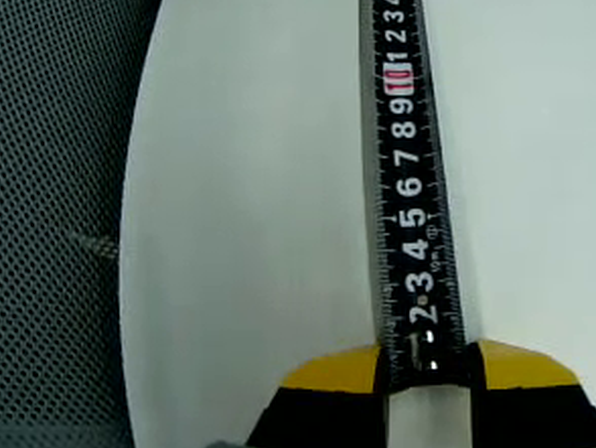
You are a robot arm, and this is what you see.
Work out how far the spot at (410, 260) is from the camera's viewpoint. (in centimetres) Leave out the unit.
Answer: 12.2
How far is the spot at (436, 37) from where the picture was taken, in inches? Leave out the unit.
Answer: 6.0
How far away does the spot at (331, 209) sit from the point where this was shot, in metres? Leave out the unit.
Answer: 0.152
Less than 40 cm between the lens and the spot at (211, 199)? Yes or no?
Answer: yes
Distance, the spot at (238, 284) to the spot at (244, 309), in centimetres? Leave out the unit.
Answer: 0.9
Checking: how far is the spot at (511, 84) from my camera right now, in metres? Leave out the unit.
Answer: 0.139
